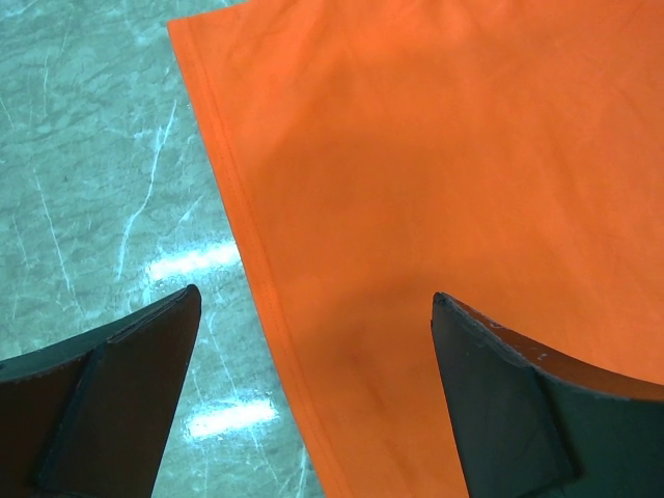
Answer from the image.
- the shirt located at x=467, y=156 depth from viewpoint: 29.4 centimeters
- depth at the grey marble table located at x=94, y=156: 28.3 centimeters
- point x=226, y=358 distance from lens: 28.0 centimeters
- point x=342, y=282 depth estimate: 28.5 centimeters
- depth of point x=420, y=218: 29.0 centimeters
- point x=509, y=141 z distance from camera: 29.6 centimeters
- estimated depth of point x=395, y=388: 28.2 centimeters
